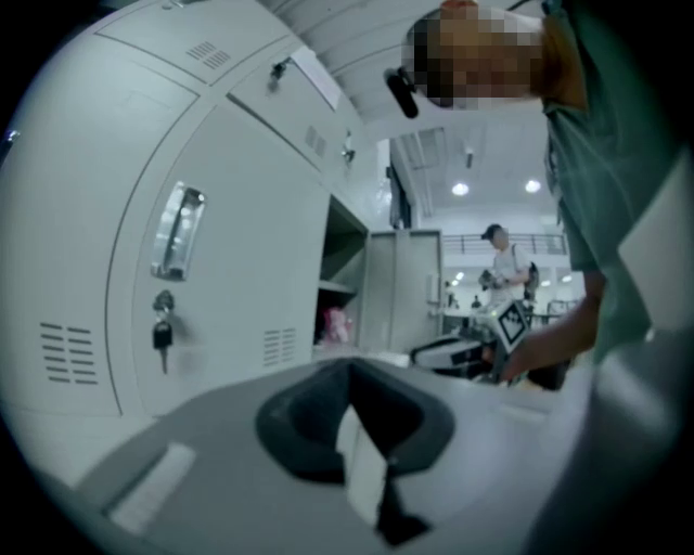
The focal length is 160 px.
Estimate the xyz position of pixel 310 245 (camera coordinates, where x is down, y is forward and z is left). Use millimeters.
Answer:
(-64, 316, 76)

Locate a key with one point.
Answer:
(163, 334)

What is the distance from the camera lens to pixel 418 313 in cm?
47.3

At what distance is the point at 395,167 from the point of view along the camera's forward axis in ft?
12.536

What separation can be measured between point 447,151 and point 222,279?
207.77 inches

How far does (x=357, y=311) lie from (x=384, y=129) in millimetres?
1598

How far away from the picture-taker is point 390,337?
49.2 cm

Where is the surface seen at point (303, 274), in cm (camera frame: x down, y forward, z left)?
(-0.5, 30.0, 8.6)

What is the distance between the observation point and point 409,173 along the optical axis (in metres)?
3.984

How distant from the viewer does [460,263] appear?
17.020 feet

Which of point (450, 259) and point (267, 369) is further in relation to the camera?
point (450, 259)

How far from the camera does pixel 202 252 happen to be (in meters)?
0.153

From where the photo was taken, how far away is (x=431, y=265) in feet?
1.578

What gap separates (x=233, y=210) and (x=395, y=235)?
478 mm

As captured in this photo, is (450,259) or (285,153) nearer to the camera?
(285,153)

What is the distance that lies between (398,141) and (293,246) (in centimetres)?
443.8

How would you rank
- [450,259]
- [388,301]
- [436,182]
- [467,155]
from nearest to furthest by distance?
[388,301] < [467,155] < [436,182] < [450,259]

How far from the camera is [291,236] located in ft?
0.899
